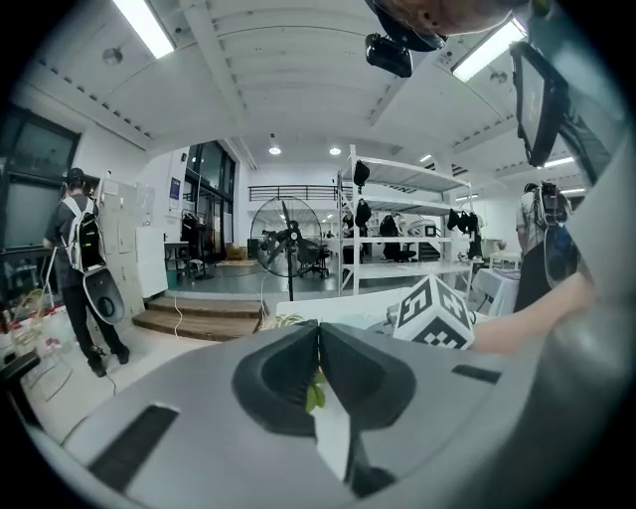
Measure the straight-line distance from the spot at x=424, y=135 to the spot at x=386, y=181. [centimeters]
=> ~137.1 cm
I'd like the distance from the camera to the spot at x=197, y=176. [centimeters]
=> ~328.9 cm
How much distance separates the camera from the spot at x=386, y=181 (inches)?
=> ~78.2 in
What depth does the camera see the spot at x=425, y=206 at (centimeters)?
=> ~155.0 cm
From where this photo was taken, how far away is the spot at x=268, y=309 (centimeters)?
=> ~195.8 cm
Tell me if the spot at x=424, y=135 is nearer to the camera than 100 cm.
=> nope
